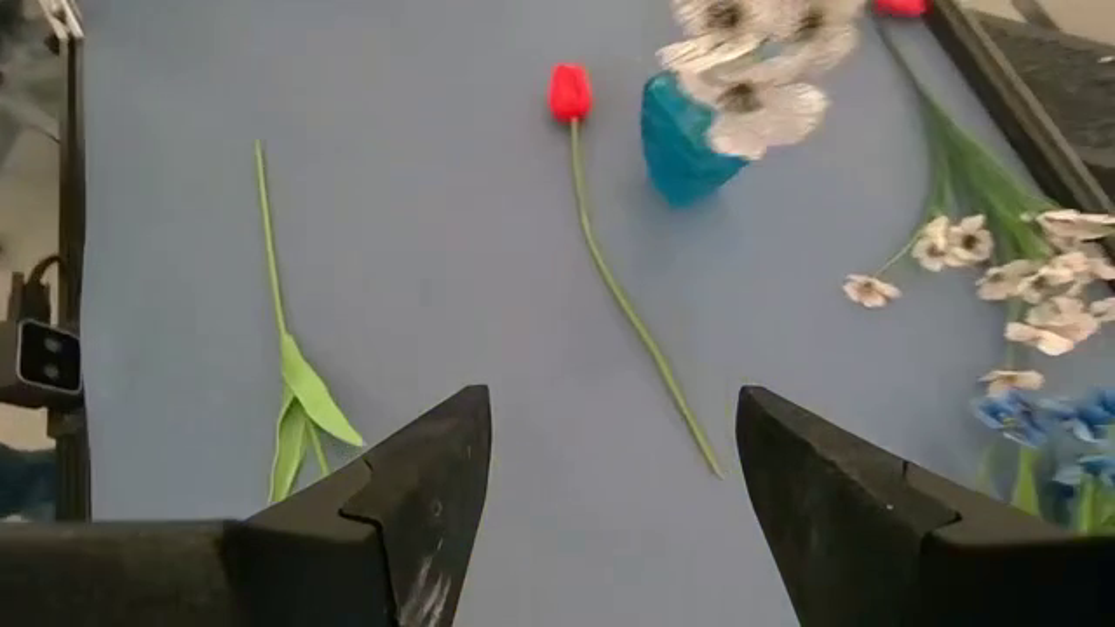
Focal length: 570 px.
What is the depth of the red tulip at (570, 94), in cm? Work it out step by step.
Actual size: about 4.4 cm
Opposite edges: (570, 65), (570, 121)
Apparent size = 121 - 65 = 56 px
Distance from the camera = focal length * actual size / apparent size = 570 * 4.4 / 56 = 44.8 cm
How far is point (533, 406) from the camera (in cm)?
37.3
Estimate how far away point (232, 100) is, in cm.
46.9
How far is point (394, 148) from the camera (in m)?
0.452
